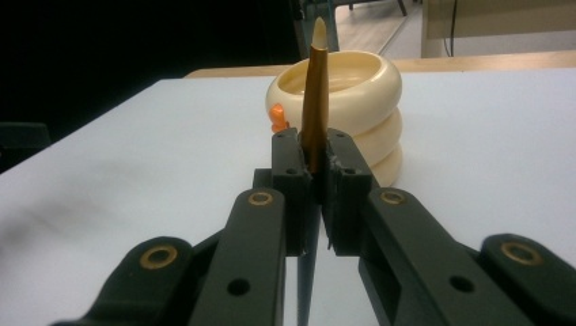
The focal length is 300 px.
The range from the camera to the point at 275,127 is 21.1 centimetres.
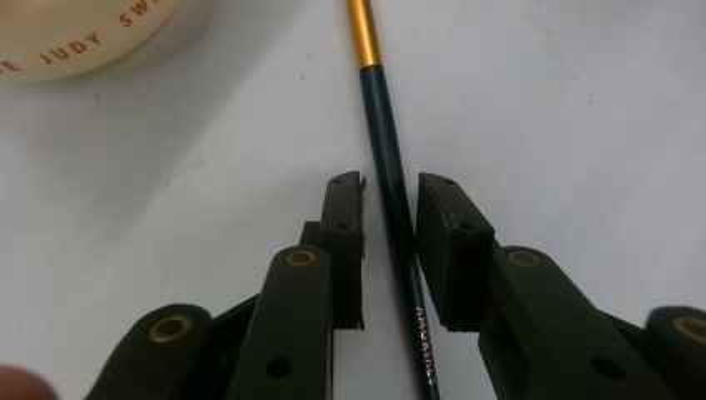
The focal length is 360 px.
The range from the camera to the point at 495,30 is 11.6 centimetres.
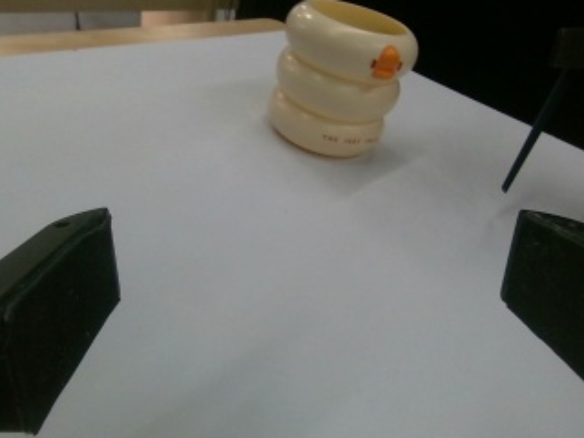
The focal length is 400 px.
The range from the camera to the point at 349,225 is 27.4 centimetres.
